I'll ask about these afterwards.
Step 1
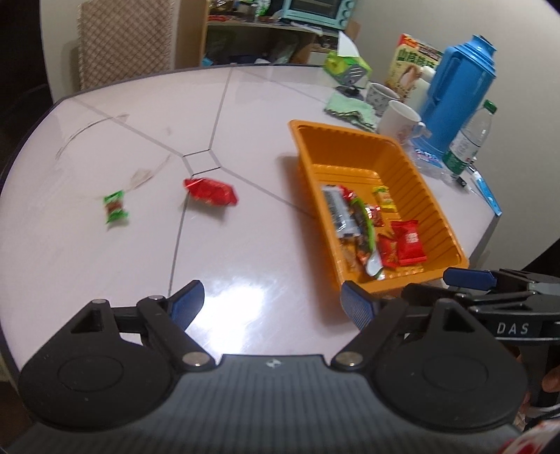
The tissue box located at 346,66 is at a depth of 26.3 inches.
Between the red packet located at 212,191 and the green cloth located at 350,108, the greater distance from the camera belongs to the green cloth.
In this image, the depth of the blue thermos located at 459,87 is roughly 16.9 inches.
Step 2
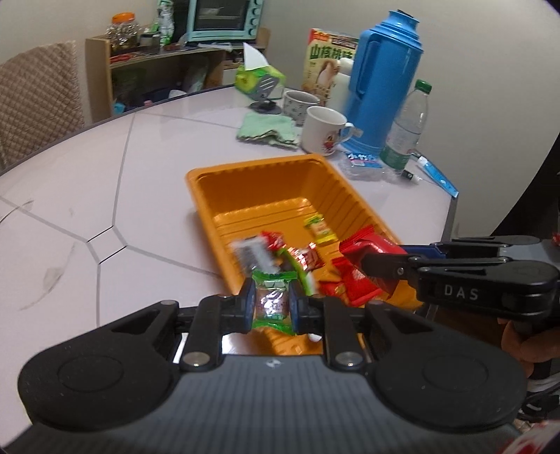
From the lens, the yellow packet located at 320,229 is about 14.6 inches away.
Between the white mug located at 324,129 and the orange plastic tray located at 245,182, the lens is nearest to the orange plastic tray.
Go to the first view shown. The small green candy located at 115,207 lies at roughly 11.0 inches from the camera.
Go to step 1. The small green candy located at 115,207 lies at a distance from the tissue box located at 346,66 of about 28.6 inches.
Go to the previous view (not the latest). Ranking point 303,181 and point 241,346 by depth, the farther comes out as point 303,181.
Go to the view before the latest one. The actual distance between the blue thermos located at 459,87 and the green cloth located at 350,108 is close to 11.1 inches.
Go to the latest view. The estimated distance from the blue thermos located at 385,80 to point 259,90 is 12.7 inches.
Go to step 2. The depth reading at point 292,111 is 23.3 inches.
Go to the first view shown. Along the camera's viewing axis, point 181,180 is 13.8 inches out.
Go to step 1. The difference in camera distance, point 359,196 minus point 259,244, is 3.6 inches.
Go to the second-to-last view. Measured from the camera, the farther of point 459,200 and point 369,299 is point 459,200.
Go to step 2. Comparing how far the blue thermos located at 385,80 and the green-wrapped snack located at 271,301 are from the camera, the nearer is the green-wrapped snack.
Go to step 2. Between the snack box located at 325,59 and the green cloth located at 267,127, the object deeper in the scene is the snack box.
